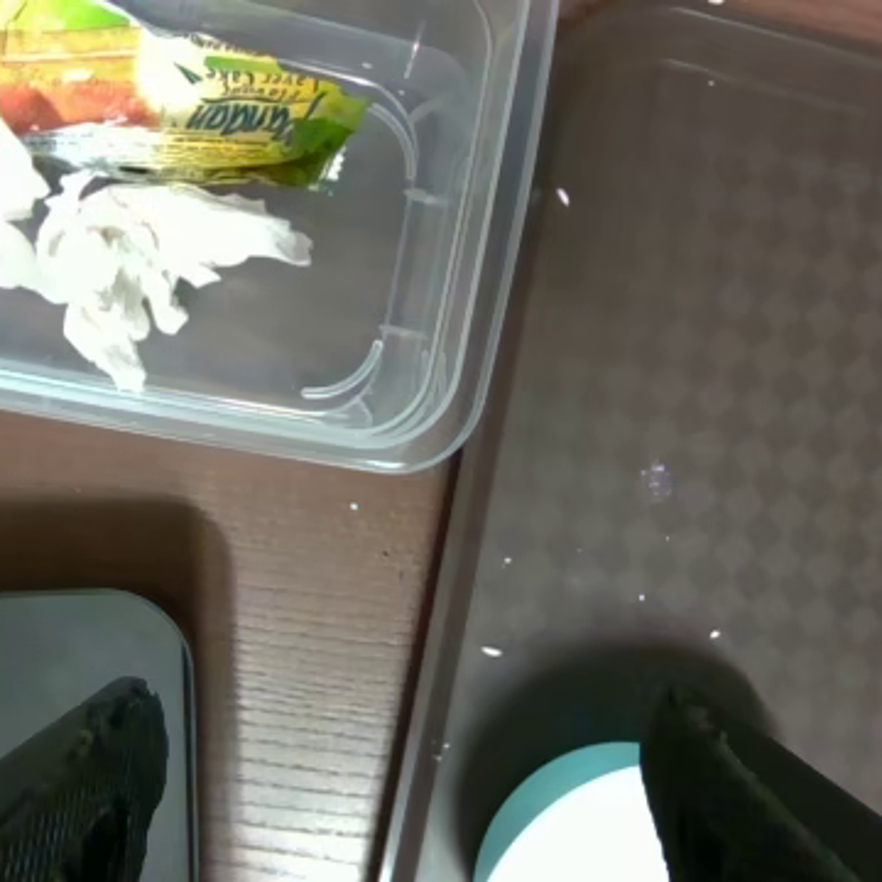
Is the gripper currently to the right of the brown tray at [817, 503], so that it must move left? (Y/N)
N

In the direction the gripper is pointing, how far off is the brown tray at [817, 503]? No need to be exact. Spell it out.
one hundred seventy-eight millimetres

